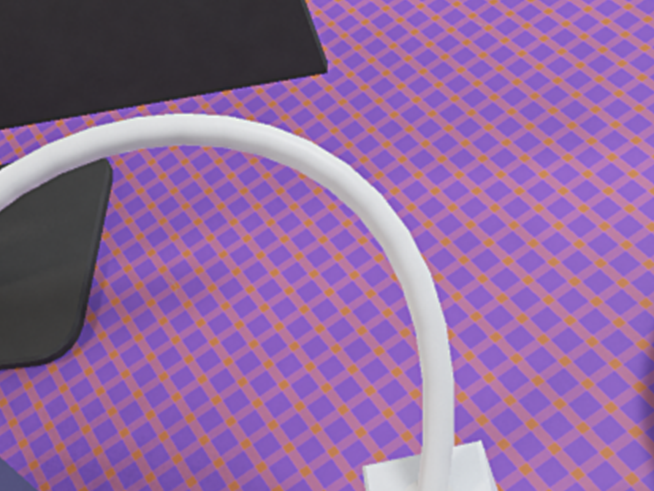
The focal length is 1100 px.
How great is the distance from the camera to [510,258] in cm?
61.8

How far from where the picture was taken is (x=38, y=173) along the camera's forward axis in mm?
451

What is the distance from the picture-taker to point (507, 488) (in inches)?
21.07

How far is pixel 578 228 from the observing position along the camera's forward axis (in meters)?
0.618

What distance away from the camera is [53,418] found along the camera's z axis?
635mm

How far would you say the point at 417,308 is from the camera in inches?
18.37

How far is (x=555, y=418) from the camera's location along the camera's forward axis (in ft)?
1.809
